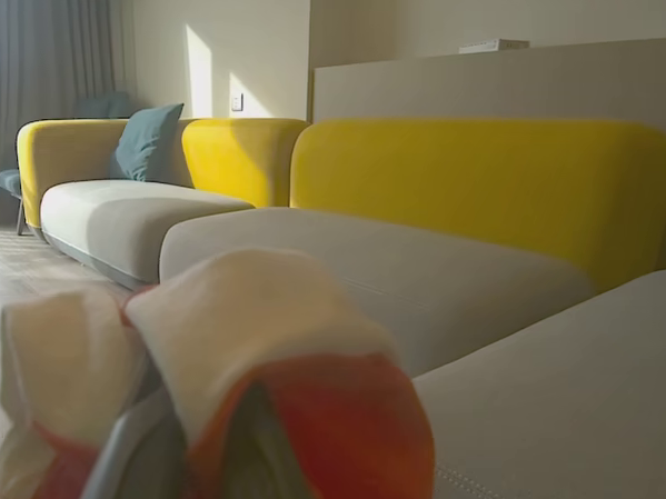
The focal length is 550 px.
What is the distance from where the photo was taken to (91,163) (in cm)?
264.2

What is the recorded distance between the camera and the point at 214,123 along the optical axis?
2.360 meters

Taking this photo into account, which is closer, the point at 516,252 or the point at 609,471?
the point at 609,471

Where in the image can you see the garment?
[282,336]

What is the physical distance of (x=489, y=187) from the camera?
5.131 ft

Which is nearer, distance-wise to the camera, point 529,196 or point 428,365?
point 428,365

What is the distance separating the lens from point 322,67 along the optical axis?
2.332m

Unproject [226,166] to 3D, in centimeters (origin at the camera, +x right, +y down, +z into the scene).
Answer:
(-45.6, -35.7, 228.1)

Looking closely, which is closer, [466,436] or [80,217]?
[466,436]

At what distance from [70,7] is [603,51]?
3.019 metres

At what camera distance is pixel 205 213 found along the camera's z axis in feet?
6.209

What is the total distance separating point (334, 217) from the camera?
171.4 centimetres

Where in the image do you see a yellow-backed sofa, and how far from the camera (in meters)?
(463, 181), 1.617 meters

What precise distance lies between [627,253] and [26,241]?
8.575 ft

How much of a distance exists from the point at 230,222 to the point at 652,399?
120.5 centimetres

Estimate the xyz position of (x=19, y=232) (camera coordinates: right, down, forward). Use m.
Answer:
(-1.789, -0.098, 2.829)

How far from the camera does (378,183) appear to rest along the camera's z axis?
181.3 centimetres

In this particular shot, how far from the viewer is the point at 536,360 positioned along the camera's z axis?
79.2 cm

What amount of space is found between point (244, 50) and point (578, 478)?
2.476 meters
